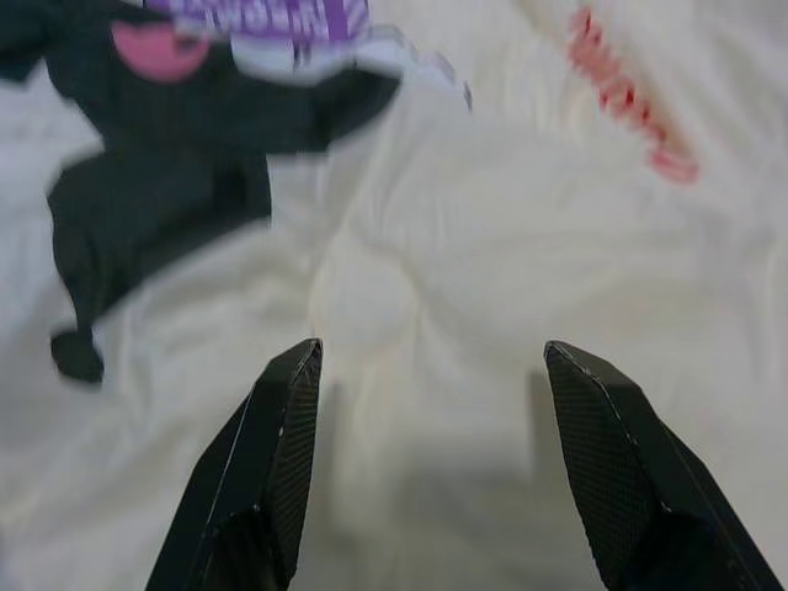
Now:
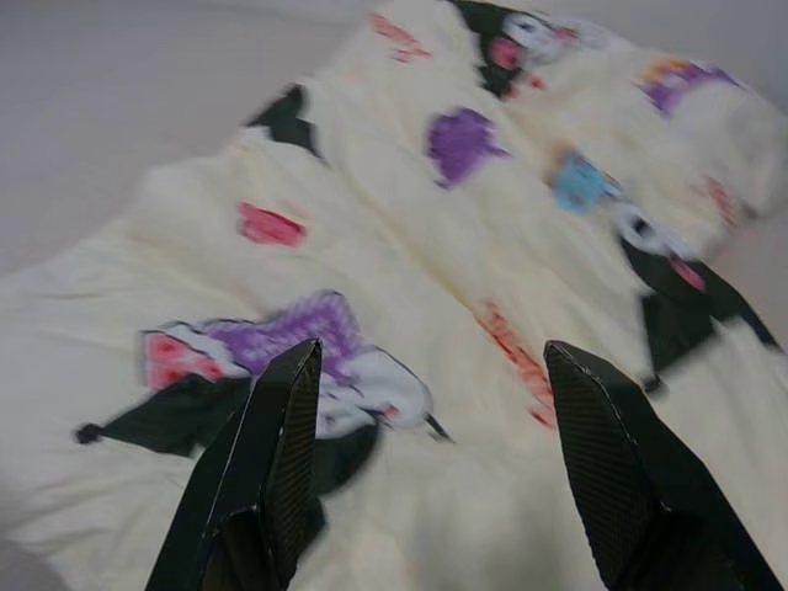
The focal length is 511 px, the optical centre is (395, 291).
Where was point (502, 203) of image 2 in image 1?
out of view
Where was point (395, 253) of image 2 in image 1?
out of view
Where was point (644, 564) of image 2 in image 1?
on the gripper
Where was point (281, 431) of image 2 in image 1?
on the gripper
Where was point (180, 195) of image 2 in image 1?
out of view
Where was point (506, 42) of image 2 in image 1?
out of view
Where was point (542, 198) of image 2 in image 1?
out of view
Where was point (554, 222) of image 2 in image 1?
out of view
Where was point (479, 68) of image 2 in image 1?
out of view
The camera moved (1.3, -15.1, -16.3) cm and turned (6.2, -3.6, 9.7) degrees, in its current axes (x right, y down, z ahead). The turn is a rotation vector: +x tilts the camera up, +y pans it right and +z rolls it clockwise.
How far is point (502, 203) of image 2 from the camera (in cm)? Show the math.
Same point in image 1: out of view, so can't triangulate
Estimated depth ≈ 53.7 cm
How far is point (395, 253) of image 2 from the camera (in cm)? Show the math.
Same point in image 1: out of view, so can't triangulate
Estimated depth ≈ 51.3 cm
